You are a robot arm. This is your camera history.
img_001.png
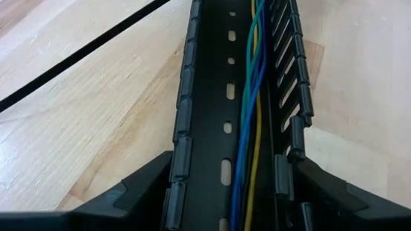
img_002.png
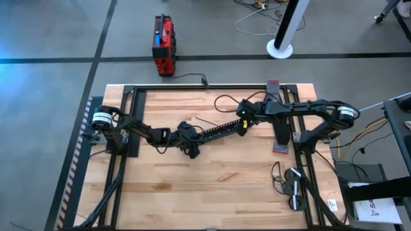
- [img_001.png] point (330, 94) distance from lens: 144 mm.
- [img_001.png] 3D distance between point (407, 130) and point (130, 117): 153 mm.
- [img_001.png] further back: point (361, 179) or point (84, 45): Point (84, 45).
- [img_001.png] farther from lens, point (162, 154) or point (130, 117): Point (130, 117).
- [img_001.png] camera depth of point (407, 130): 134 mm.
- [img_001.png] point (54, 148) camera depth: 118 mm.
